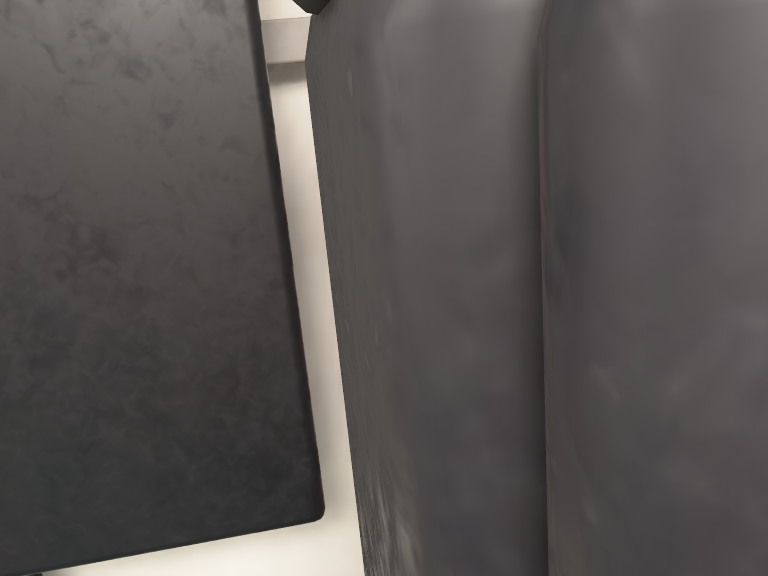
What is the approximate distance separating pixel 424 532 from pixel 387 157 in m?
0.200

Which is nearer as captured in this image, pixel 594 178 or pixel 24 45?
pixel 594 178

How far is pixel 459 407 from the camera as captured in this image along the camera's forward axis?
0.325 meters

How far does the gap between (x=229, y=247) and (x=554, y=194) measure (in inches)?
28.46

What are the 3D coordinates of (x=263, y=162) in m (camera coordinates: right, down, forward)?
(-0.156, -0.163, 0.892)

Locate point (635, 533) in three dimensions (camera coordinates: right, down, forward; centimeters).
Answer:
(8.5, 8.3, 23.3)

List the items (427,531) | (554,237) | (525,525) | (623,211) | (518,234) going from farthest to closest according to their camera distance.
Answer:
(427,531)
(525,525)
(518,234)
(554,237)
(623,211)

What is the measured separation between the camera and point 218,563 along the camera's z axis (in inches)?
49.85

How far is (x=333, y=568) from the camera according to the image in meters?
1.314

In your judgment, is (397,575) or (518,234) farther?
(397,575)

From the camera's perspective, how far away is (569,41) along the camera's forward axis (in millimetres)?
215

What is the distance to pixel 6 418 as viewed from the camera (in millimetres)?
925

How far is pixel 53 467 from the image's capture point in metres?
0.956

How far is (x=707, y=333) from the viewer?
19.9 centimetres

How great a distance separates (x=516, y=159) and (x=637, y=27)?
93mm

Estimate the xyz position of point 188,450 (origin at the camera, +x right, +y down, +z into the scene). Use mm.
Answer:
(-280, 233, 984)

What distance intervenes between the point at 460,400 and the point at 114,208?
27.03 inches

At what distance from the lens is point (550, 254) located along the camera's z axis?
25.7 cm

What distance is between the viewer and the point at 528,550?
33.4 centimetres

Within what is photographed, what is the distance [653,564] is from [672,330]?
85 millimetres

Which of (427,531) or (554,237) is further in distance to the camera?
(427,531)

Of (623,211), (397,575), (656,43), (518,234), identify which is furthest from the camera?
(397,575)

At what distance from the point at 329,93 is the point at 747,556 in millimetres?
361
